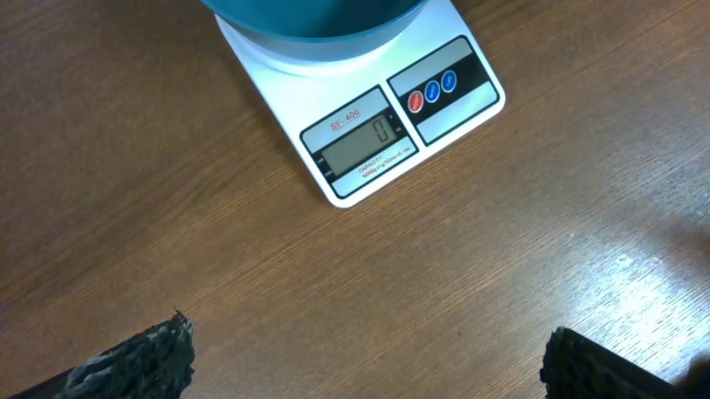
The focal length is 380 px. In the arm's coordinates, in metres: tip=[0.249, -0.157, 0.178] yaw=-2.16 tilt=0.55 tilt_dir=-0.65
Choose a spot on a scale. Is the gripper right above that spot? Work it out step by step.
Scale: at (372, 110)
Going straight down, the gripper lands at: (364, 279)
Error right in the picture ≈ 0.005 m
Error up in the picture ≈ 0.121 m
Picture right, in the arm's axes = (cos(yaw), sin(yaw)) = (cos(-2.16), sin(-2.16)) = (-0.556, -0.831)
Picture up, in the arm's axes = (-sin(yaw), cos(yaw)) = (0.831, -0.556)
Move = error right × picture right + error up × picture up = 0.005 × (-0.556, -0.831) + 0.121 × (0.831, -0.556) = (0.098, -0.071) m
Goal = tip + move = (0.249, -0.157) + (0.098, -0.071) = (0.347, -0.228) m
Length of the move = √(0.098² + (-0.071)²) = 0.121 m
Lined up (within 0.02 m)? 0.121 ≥ 0.02, so no
